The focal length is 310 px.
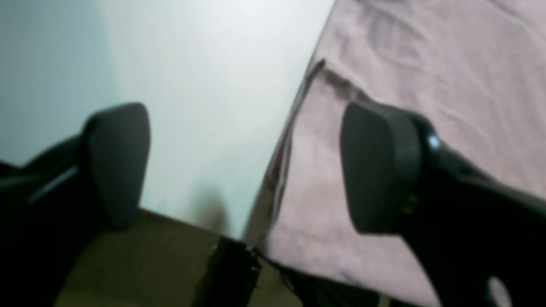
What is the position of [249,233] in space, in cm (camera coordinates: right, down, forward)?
(-1.5, 5.2, 20.0)

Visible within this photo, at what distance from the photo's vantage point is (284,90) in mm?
196

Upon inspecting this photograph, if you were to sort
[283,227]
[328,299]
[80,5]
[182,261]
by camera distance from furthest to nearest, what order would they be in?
[182,261] → [328,299] → [283,227] → [80,5]

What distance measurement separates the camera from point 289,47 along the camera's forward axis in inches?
7.59

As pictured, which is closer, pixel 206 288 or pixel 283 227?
pixel 283 227

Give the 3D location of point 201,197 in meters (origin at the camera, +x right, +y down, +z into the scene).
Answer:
(-0.043, 0.027, 0.185)

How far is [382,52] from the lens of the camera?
21.9 centimetres

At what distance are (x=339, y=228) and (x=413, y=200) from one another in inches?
6.00

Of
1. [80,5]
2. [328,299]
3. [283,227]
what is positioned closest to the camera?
[80,5]

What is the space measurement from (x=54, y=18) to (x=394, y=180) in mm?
171

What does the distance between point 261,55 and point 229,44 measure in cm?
2.1

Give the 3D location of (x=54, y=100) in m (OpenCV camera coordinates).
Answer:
(-0.112, -0.027, 0.149)

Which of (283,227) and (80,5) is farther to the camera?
(283,227)

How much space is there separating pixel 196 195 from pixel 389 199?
130 mm

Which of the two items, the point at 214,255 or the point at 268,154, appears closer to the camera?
the point at 268,154

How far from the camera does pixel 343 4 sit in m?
0.203

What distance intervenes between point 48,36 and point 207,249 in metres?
0.879

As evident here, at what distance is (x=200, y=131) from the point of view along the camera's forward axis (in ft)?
0.588

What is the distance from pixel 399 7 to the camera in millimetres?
220

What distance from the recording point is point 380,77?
0.721 feet

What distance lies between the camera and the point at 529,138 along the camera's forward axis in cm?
28.5

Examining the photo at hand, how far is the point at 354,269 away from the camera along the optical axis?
0.233m

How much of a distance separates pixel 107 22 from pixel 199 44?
0.049 metres
